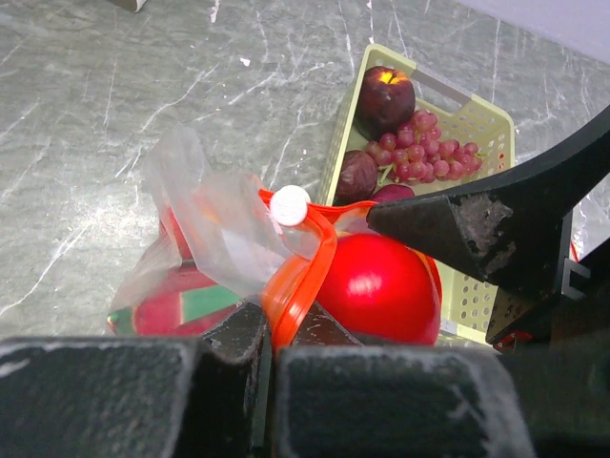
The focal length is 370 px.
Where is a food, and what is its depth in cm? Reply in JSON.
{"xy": [386, 99], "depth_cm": 40.2}
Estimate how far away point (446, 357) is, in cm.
3.4
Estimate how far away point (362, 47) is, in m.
0.533
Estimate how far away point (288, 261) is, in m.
0.140
